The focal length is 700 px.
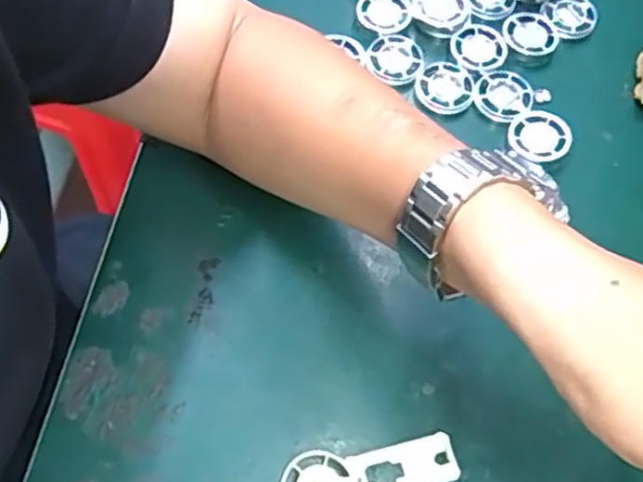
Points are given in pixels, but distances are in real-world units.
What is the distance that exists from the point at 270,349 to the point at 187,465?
0.078m

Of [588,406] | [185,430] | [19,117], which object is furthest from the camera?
[185,430]

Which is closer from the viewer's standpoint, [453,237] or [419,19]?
[453,237]

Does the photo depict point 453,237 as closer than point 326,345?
Yes

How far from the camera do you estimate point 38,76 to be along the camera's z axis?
29.8 centimetres

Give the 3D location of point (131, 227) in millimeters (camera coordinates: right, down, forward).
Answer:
(-119, -8, 427)

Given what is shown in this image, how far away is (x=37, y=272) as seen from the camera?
336mm

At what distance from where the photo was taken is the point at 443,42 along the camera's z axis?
1.637 feet

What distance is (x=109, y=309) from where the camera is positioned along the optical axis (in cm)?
40.6

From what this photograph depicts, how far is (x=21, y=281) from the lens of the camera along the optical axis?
0.325m

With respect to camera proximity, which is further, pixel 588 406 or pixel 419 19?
pixel 419 19

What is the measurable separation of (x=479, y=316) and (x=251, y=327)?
0.135 meters

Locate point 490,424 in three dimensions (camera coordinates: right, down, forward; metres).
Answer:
(0.093, 0.102, 0.394)

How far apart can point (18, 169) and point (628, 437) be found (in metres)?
0.279

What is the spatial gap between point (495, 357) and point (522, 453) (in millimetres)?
54

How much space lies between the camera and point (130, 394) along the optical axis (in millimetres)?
386

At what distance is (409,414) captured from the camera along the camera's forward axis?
0.393 m

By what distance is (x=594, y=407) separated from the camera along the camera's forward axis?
227 millimetres

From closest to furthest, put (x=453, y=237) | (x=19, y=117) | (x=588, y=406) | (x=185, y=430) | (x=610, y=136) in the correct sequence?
(x=588, y=406) → (x=453, y=237) → (x=19, y=117) → (x=185, y=430) → (x=610, y=136)

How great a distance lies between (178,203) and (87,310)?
0.282ft

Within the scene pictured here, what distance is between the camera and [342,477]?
36.8cm

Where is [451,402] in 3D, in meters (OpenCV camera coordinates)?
(0.072, 0.091, 0.397)

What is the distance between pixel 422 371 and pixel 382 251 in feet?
0.254
